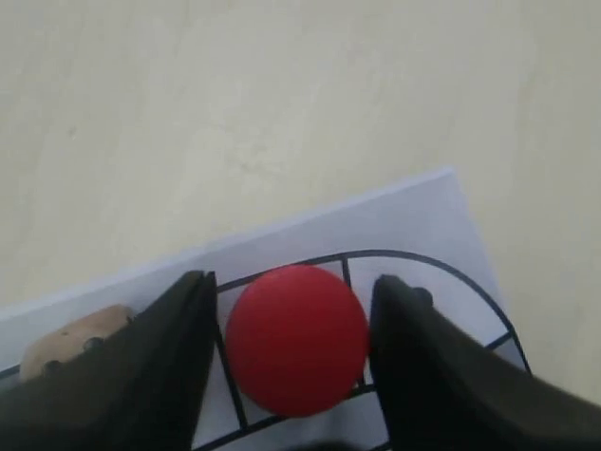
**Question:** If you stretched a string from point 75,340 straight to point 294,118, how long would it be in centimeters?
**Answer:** Roughly 10.2 centimetres.

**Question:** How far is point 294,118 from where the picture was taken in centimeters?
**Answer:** I'd say 17.4 centimetres.

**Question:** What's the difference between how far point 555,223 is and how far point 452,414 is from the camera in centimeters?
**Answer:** Looks like 10.8 centimetres.

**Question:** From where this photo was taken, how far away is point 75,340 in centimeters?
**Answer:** I'd estimate 12.7 centimetres.

